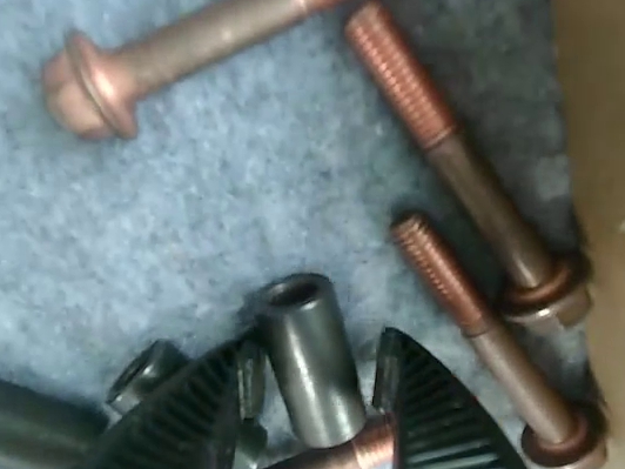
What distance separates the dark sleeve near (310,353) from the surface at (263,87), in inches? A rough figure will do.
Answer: 2in
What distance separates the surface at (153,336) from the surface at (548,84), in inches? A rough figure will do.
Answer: 4in
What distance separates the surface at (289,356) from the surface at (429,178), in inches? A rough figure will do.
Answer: 2in
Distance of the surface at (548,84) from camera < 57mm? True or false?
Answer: false
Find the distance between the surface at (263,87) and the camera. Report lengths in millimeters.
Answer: 105mm
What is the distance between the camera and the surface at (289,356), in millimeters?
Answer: 107mm
